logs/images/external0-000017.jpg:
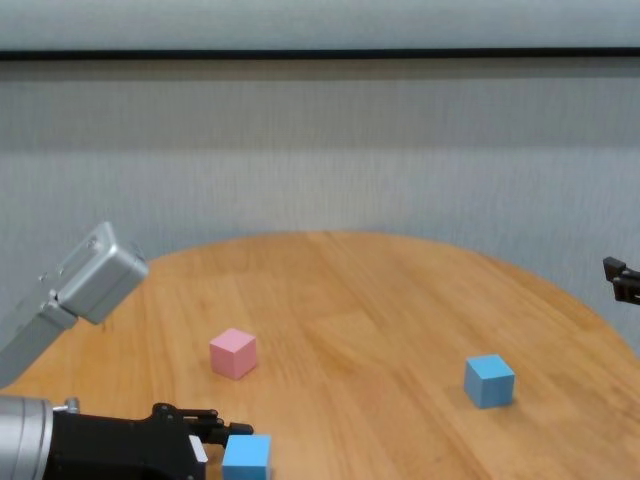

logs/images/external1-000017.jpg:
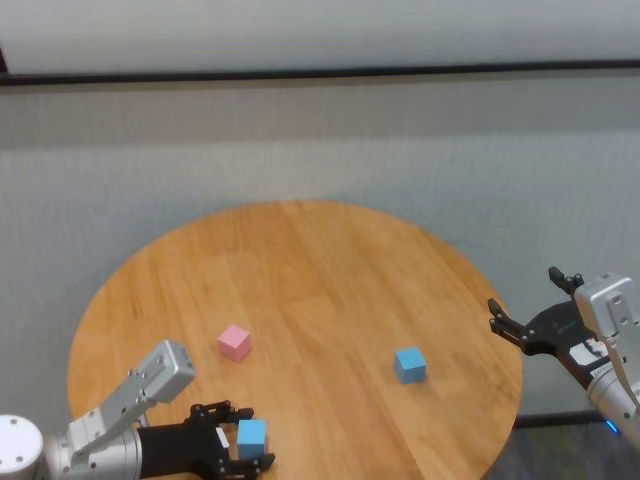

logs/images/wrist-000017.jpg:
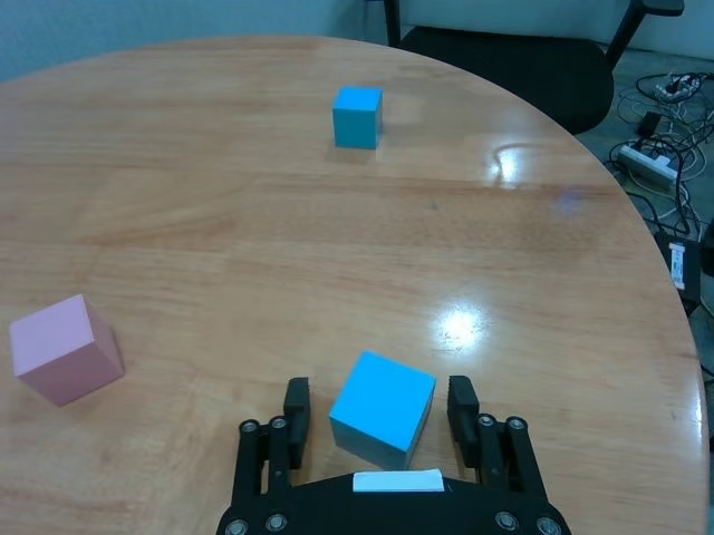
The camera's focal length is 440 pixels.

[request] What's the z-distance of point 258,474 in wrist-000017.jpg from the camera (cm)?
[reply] About 13.0 centimetres
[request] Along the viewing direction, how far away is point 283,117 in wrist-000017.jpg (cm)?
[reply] About 33.8 centimetres
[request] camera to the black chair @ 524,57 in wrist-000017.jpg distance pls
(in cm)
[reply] About 106.9 centimetres
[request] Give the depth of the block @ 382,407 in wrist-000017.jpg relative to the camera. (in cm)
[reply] About 14.9 centimetres
